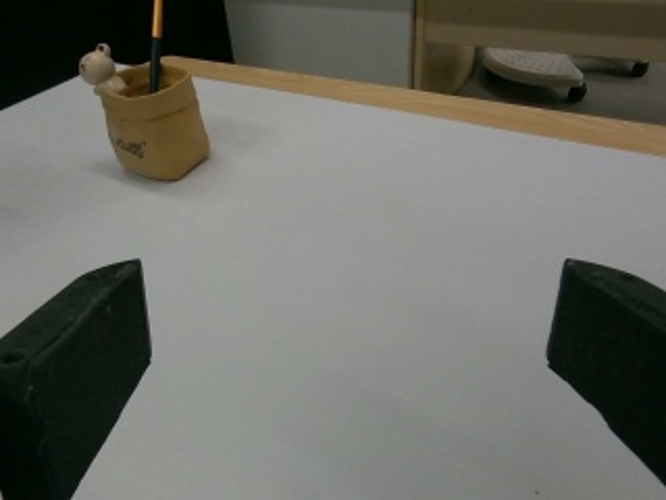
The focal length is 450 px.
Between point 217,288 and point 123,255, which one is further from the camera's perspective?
point 123,255

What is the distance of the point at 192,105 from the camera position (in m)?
0.362

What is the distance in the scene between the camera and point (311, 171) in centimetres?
37.3

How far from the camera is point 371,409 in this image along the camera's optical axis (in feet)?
0.694

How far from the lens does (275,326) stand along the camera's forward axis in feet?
0.830

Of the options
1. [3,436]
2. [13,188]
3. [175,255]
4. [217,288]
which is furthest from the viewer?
[13,188]

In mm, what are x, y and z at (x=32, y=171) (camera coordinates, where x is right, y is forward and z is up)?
(-288, 415, 75)

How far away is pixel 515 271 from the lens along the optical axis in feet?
0.891

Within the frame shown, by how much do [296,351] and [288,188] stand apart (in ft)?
0.516

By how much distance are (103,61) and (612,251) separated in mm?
378

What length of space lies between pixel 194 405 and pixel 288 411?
4.7 cm

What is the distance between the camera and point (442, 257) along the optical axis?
285 mm

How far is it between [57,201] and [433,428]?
34.8 cm

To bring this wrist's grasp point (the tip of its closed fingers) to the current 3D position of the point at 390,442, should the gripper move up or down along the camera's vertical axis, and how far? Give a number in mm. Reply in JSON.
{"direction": "down", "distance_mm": 78}

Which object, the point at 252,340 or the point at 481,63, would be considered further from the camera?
the point at 481,63

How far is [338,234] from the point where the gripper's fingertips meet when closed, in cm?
19.8

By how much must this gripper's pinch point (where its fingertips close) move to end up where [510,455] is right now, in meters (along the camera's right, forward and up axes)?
(0.072, 0.080, -0.079)

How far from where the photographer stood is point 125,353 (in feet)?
0.260

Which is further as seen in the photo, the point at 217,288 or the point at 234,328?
the point at 217,288

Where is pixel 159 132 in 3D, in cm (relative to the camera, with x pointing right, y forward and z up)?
(-13.8, 35.0, 9.3)

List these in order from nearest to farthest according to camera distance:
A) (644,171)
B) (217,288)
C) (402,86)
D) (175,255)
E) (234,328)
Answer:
(234,328)
(217,288)
(175,255)
(644,171)
(402,86)

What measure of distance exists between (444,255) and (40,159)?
402mm

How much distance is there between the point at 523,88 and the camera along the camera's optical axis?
6.099 ft

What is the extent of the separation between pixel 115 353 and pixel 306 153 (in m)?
0.338

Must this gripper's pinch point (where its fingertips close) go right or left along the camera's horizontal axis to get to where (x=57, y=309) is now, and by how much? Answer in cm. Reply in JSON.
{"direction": "left", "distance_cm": 4.6}

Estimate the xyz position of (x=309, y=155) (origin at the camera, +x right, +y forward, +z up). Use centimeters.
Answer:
(-2.1, 39.4, 8.3)

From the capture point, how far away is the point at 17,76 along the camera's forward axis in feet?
3.335
